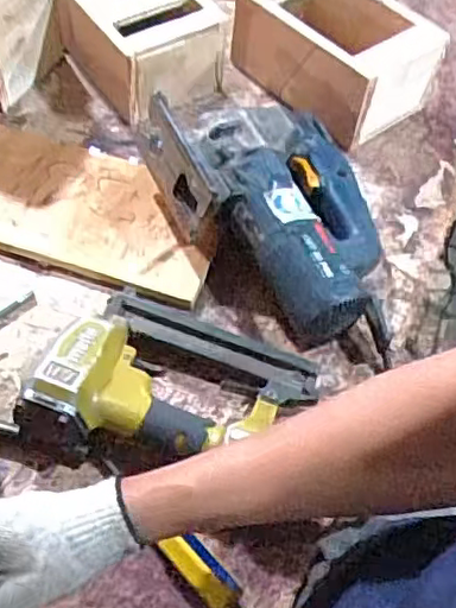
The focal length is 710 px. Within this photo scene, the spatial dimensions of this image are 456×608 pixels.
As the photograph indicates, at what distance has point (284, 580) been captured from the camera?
501 millimetres

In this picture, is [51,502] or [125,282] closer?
[51,502]

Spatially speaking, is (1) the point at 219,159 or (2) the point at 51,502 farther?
(1) the point at 219,159

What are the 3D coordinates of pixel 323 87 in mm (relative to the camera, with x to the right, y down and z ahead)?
(93, -212, 729)

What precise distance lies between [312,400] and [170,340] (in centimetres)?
12.6

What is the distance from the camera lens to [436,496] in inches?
15.76

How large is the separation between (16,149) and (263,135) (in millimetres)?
255

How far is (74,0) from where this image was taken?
0.768 meters

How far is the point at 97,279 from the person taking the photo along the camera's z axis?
0.639 metres

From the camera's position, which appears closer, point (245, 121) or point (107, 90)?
point (245, 121)

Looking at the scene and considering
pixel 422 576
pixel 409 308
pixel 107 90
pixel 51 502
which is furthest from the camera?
pixel 107 90

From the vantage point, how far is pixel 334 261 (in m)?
0.594

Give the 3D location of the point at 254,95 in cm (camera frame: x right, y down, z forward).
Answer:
(2.8, -22.8, 80.6)

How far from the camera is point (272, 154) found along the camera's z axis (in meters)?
0.638

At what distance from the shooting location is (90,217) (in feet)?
2.212

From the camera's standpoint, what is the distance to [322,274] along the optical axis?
57.9cm

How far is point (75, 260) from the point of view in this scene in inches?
25.50

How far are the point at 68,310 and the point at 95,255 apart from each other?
0.194 ft

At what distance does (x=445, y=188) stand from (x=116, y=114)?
1.149ft

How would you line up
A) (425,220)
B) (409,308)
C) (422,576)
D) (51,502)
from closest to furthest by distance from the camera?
1. (422,576)
2. (51,502)
3. (409,308)
4. (425,220)

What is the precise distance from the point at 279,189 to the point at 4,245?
25.8 cm

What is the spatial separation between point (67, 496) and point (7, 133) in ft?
1.473

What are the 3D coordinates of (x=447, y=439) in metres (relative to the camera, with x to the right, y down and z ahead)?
(0.116, 0.073, 0.381)
